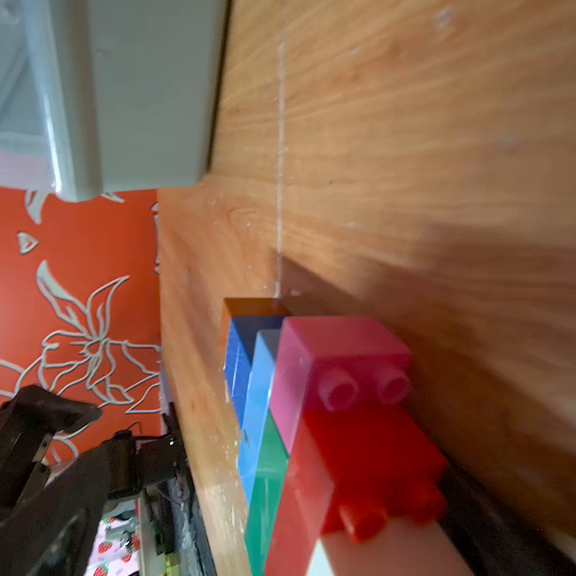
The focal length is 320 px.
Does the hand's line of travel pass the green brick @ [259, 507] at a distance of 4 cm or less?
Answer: Yep
